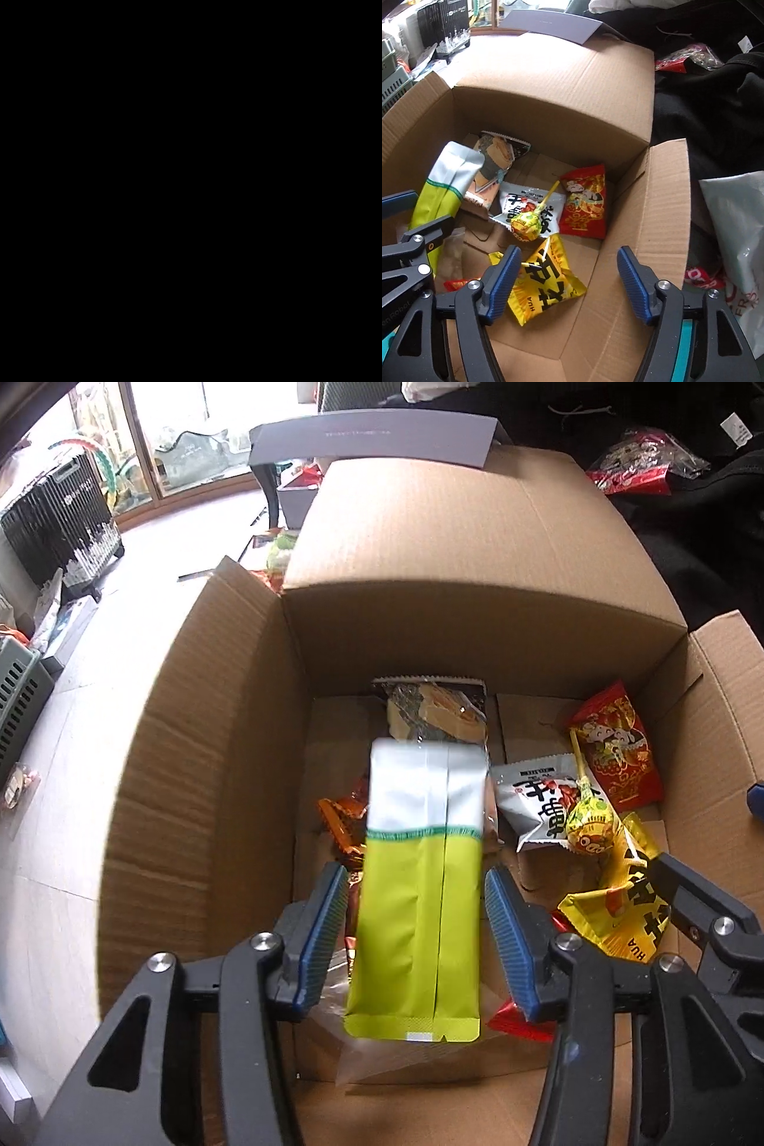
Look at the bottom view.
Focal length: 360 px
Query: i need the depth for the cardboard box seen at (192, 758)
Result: It's about 102 mm away.
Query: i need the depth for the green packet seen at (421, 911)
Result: It's about 128 mm away.
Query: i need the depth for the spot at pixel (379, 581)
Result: It's about 153 mm away.
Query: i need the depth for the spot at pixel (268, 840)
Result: It's about 147 mm away.
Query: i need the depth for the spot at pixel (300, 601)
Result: It's about 159 mm away.
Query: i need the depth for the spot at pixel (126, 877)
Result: It's about 73 mm away.
